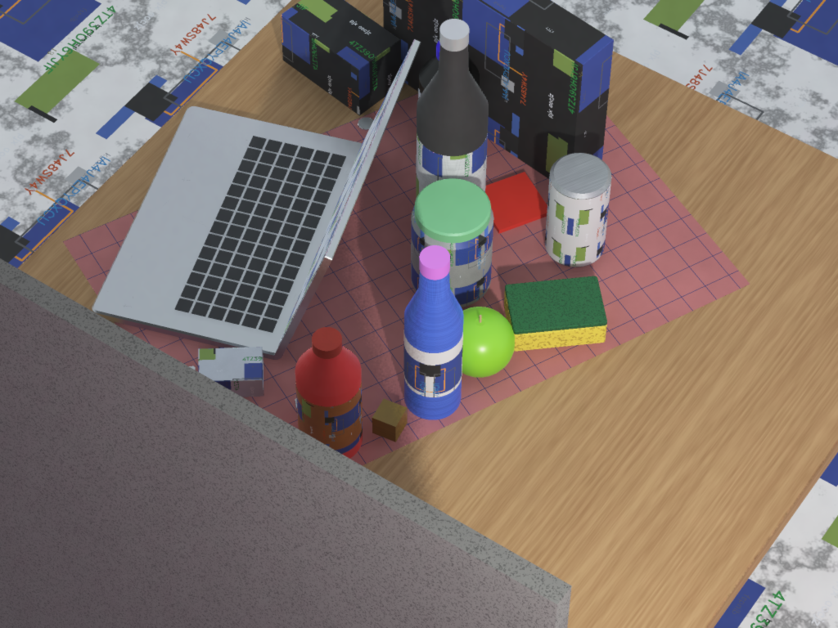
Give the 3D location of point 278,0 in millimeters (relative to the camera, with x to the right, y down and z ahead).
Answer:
(-230, -515, 3996)

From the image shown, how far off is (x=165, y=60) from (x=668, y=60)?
0.81 metres

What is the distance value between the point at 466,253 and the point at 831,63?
1.52m

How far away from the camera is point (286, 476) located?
193.9cm

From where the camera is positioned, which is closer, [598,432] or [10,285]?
[10,285]

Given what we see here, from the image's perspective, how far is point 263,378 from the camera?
2.56 metres

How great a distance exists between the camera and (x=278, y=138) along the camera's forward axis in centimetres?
277.2

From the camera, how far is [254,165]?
2.75m

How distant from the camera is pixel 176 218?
106.19 inches

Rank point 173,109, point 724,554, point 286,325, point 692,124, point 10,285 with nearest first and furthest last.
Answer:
point 10,285, point 724,554, point 286,325, point 692,124, point 173,109

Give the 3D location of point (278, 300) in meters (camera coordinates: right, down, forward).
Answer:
(-0.151, -0.015, 2.625)

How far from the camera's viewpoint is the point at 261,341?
2.59 meters

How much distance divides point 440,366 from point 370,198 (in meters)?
0.33

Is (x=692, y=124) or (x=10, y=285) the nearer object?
(x=10, y=285)

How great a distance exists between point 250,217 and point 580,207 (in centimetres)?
37.5

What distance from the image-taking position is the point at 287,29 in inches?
110.80

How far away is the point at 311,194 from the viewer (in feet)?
8.92
